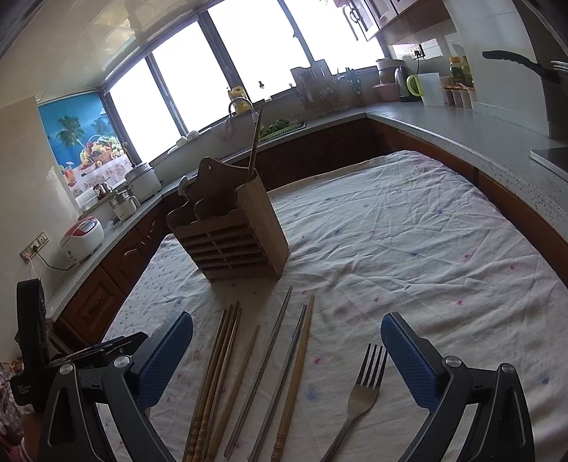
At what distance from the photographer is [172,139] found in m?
2.003

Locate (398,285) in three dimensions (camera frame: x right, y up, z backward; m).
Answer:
(0.128, -0.059, -0.230)

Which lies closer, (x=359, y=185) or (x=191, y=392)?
(x=191, y=392)

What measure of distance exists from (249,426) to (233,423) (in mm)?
19

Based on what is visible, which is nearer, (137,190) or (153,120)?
(137,190)

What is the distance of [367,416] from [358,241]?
9.26 inches

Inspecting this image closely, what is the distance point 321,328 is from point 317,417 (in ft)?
0.318

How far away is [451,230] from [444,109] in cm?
77.0

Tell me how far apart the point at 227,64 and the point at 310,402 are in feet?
7.284

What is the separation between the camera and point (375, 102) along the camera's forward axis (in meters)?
1.401

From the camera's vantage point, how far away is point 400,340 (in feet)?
0.278

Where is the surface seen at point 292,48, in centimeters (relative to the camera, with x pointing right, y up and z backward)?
(7.1, 153.3, -149.5)

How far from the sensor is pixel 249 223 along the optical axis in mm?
283

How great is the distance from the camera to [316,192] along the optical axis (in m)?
0.524

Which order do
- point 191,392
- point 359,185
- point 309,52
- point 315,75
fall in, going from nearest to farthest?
1. point 191,392
2. point 359,185
3. point 315,75
4. point 309,52

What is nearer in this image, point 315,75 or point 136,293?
point 136,293

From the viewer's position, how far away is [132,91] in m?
1.707

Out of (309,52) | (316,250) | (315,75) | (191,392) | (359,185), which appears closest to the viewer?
(191,392)

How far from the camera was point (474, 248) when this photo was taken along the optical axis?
21.4 centimetres

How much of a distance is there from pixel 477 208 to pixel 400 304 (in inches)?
8.25

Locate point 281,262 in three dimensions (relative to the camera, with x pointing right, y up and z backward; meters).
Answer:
(-0.004, -0.047, -0.337)

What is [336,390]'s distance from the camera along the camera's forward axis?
0.163 m

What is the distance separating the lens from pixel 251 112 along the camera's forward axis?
1637 mm
